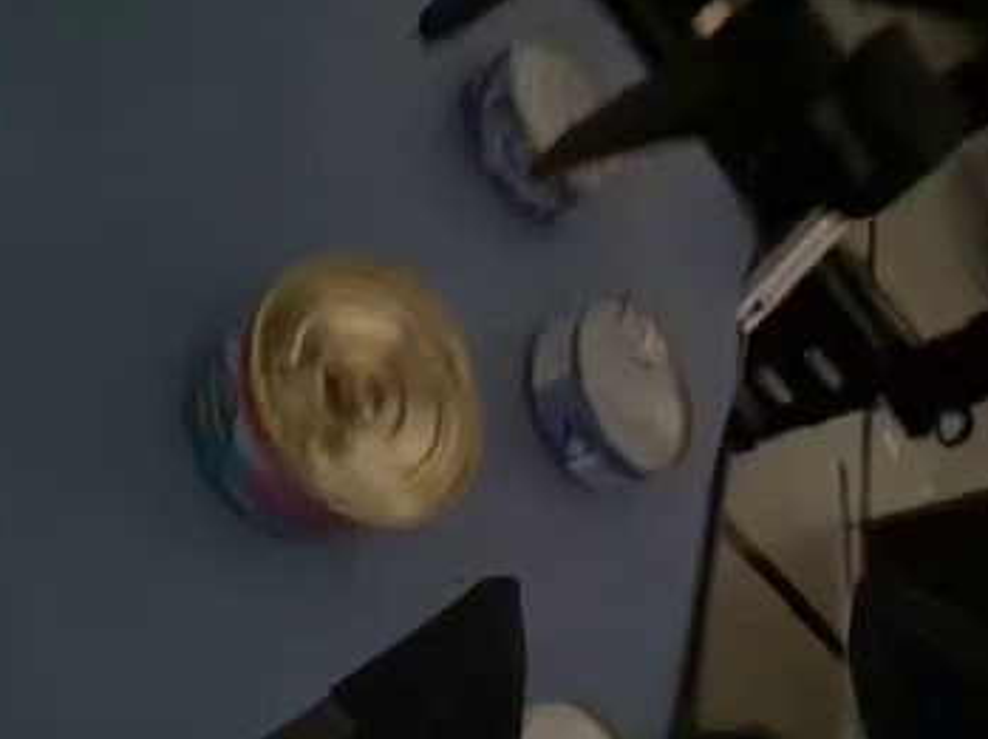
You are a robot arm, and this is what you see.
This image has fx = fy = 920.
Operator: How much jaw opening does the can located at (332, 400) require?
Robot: Best guess: 86 mm.
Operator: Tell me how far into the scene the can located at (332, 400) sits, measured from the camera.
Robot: 264 mm or so.
